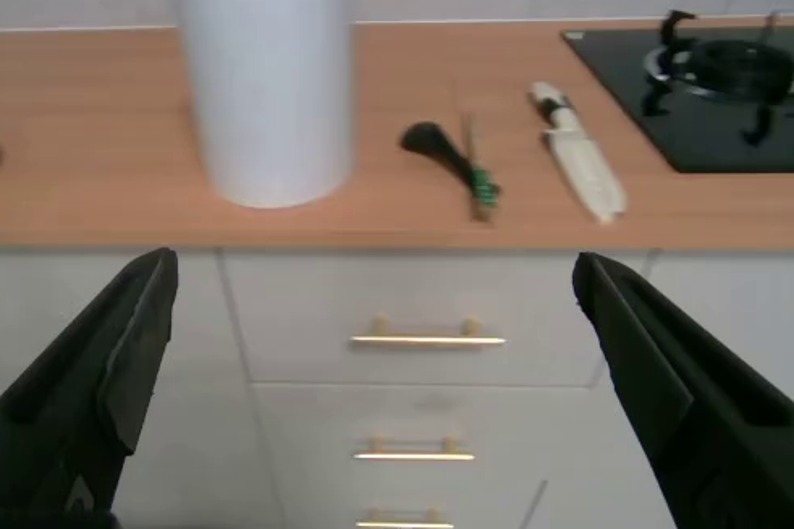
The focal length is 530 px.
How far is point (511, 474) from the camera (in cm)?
70.3
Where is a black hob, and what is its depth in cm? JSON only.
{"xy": [739, 94], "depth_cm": 58.3}
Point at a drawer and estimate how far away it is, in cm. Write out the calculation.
Pixel: (322, 419)
Edges: (272, 458), (554, 463)
Size in pixels = √((554 - 272)² + (463 - 458)²) = 282 px
Real size ≈ 36.6 cm
Distance = focal length × real size / size in pixels = 530 × 36.6 / 282 = 68.8 cm
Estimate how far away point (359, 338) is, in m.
0.524
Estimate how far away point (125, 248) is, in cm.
46.4
